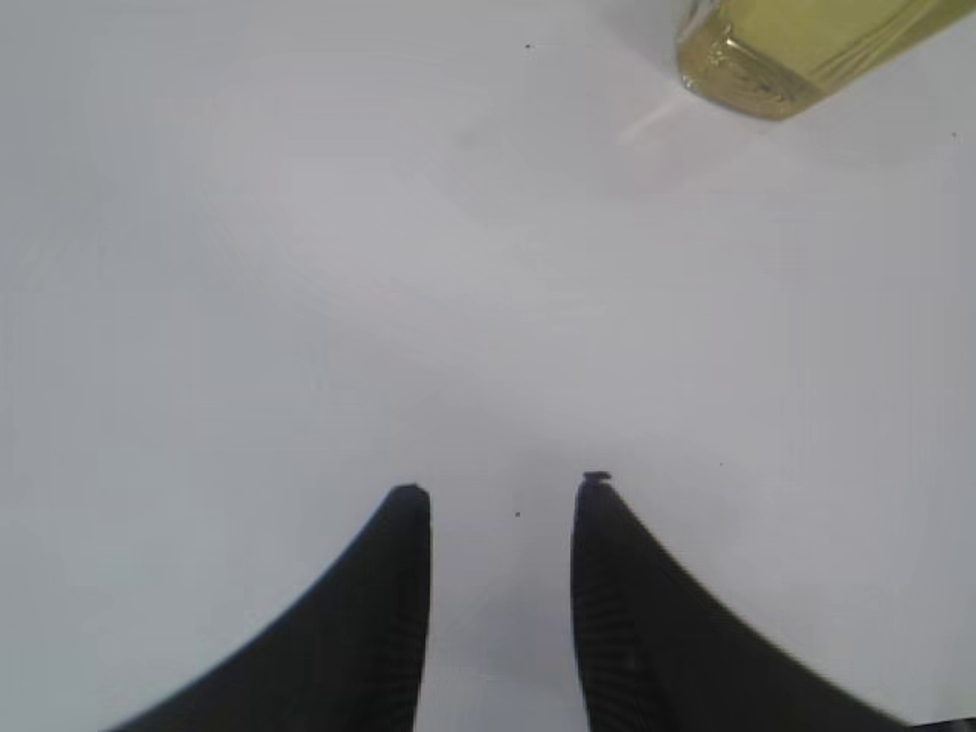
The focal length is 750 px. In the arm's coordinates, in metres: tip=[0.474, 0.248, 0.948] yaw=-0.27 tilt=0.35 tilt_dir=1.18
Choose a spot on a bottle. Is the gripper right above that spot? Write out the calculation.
Bottle: pixel (793, 52)
Going straight down, the gripper lands at: (476, 409)
Error right in the image ~ 0.106 m
Error up in the image ~ 0.128 m
Image right, in the arm's axes = (cos(yaw), sin(yaw)) = (cos(-0.27), sin(-0.27)) = (0.964, -0.267)
Image up, in the arm's axes = (-sin(yaw), cos(yaw)) = (0.267, 0.964)
Move = error right * image right + error up * image up = 0.106 * (0.964, -0.267) + 0.128 * (0.267, 0.964) = (0.136, 0.095) m
Target = tip + move = (0.474, 0.248) + (0.136, 0.095) = (0.610, 0.343) m
Distance to move = sqrt(0.136**2 + 0.095**2) = 0.166 m
Lined up (within 0.02 m)? 0.166 >= 0.02, so no
